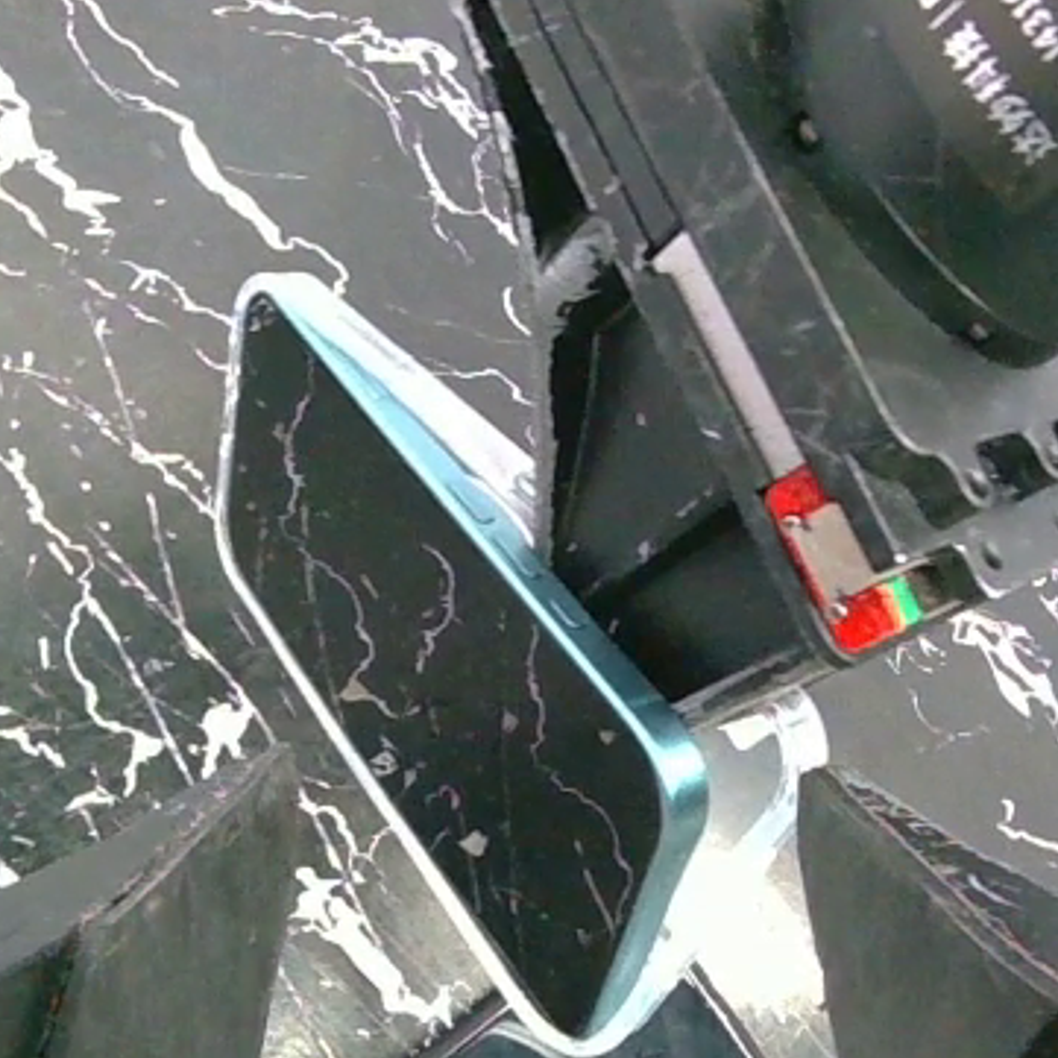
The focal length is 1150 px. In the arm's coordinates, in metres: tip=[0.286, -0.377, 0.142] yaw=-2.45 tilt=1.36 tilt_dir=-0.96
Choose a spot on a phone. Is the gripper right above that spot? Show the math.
Phone: pixel (543, 783)
Going straight down, the gripper lands at: (356, 977)
Gap right in the image ≈ 0.005 m
Gap up in the image ≈ 0.010 m
Image right, in the arm's axes = (cos(yaw), sin(yaw)) = (cos(-2.45), sin(-2.45)) = (-0.770, -0.638)
Image up, in the arm's axes = (-sin(yaw), cos(yaw)) = (0.638, -0.770)
Move = gap right · image right + gap up · image up = 0.005 · (-0.770, -0.638) + 0.010 · (0.638, -0.770) = (0.003, -0.011) m
Target = tip + move = (0.286, -0.377) + (0.003, -0.011) = (0.289, -0.388) m
Distance to move = √(0.003² + (-0.011)²) = 0.011 m
Lined up (within 0.02 m)? 0.011 < 0.02, so yes
